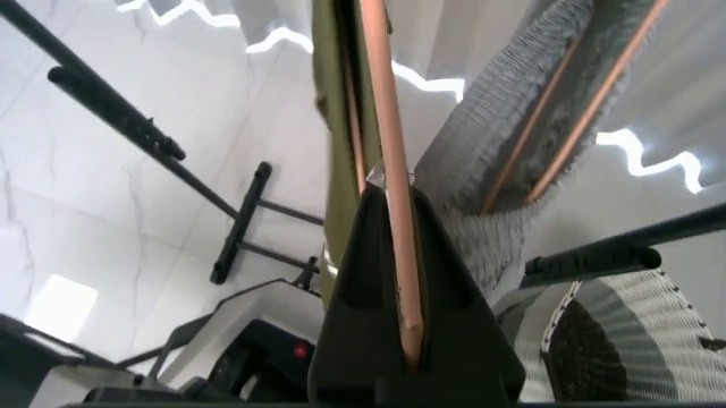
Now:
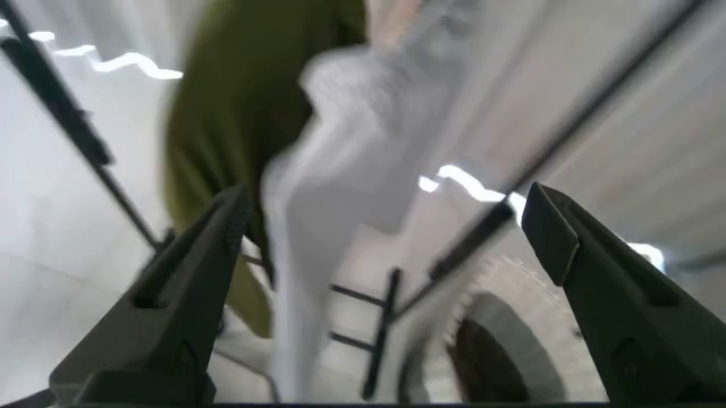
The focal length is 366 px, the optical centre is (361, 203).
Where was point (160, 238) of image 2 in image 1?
[239, 209]
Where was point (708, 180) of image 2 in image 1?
out of view
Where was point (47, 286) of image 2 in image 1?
[151, 254]
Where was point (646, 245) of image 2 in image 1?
out of view
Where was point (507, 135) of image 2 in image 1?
[628, 68]
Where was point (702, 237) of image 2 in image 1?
out of view
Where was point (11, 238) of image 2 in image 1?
[115, 211]
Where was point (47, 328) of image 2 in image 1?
[158, 291]
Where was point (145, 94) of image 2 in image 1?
[205, 48]
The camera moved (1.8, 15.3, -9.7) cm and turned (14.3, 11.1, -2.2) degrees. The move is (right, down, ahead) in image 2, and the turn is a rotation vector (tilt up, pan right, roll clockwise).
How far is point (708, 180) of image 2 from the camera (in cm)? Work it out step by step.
In image 1: out of view, so can't triangulate
Depth ≈ 110.1 cm
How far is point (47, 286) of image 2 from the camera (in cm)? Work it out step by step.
In image 1: (151, 254)
Lens distortion: too large to triangulate
Depth ≈ 100.8 cm
